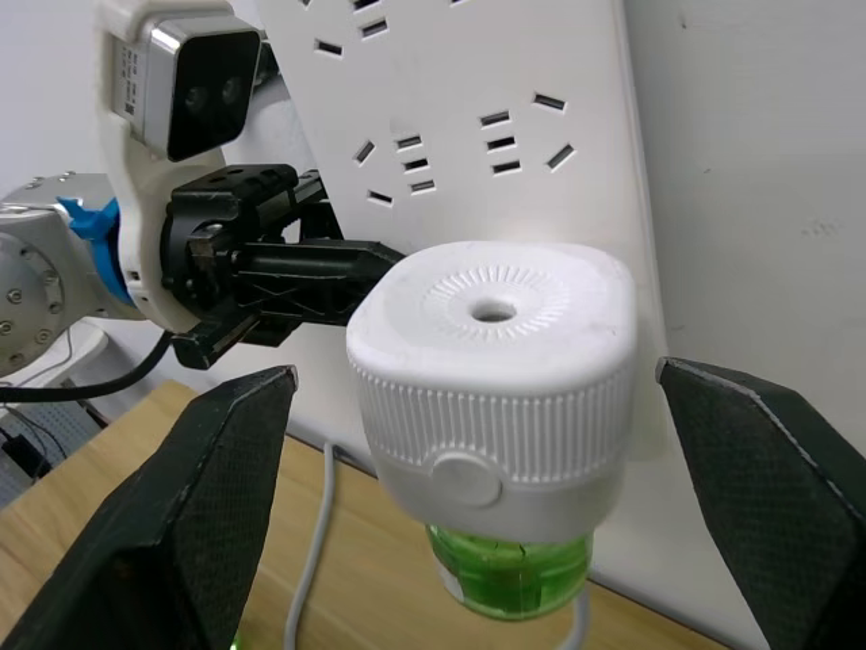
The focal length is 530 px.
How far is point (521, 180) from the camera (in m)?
0.133
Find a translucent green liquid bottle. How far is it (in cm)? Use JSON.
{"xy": [508, 576], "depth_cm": 12.4}
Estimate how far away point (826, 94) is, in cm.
12.3
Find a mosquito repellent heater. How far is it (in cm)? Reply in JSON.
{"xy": [494, 393], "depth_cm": 8.8}
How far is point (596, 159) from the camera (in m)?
0.123
